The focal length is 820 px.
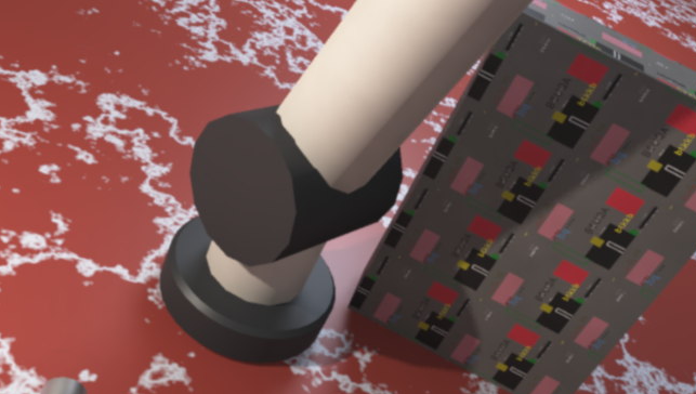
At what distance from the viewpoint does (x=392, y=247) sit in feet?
2.088

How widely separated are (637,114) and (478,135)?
10.4cm

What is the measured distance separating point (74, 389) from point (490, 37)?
31.9 cm

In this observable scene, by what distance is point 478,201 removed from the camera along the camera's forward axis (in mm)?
596

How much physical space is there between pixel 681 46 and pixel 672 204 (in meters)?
1.264

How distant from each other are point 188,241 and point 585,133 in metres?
0.296

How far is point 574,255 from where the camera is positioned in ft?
1.959

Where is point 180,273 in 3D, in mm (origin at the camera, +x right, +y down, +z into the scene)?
(-120, 55, 584)

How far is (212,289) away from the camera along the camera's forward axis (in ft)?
1.918

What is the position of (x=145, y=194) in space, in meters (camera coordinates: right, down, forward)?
(-0.171, -0.002, 0.689)

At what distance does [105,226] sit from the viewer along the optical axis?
0.641m

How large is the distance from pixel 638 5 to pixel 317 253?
145.9cm

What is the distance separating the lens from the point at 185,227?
62.3 cm

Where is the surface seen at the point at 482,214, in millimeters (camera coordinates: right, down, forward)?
(98, 13, 601)

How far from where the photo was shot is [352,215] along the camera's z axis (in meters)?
0.552

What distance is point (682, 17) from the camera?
6.150 ft

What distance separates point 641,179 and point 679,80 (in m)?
0.069

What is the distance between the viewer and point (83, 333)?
555mm
